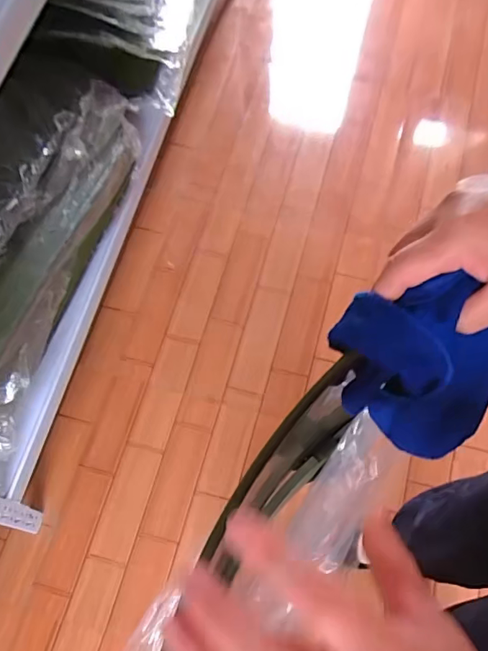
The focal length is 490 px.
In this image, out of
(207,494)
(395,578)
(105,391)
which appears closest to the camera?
(395,578)

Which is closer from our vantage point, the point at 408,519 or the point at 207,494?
the point at 408,519

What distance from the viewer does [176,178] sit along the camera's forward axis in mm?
1647

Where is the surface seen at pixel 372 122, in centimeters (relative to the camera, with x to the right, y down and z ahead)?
(42.4, -63.6, 180.9)

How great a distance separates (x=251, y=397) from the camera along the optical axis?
1274mm

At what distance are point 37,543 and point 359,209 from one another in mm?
1320

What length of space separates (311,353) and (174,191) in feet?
2.262

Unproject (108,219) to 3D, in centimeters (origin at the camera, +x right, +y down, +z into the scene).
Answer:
(-31.8, -22.9, 121.9)

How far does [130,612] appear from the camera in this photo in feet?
3.277

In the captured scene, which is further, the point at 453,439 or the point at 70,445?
the point at 70,445

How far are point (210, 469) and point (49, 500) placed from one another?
1.277 feet

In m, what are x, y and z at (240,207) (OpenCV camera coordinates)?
(-0.012, -0.331, 1.589)

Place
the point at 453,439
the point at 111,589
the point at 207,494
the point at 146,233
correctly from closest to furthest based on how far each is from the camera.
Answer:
the point at 453,439, the point at 111,589, the point at 207,494, the point at 146,233

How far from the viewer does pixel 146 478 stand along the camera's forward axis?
1.160 metres

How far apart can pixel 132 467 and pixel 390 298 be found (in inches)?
39.59

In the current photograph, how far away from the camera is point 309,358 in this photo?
1317 millimetres

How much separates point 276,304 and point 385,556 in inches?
46.92

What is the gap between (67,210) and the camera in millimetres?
1089

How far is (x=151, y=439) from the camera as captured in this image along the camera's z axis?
47.80 inches

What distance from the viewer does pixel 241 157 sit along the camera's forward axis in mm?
1663

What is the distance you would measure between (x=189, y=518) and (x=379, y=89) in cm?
154.8

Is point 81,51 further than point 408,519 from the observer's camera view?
Yes

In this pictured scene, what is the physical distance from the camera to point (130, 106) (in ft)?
4.487
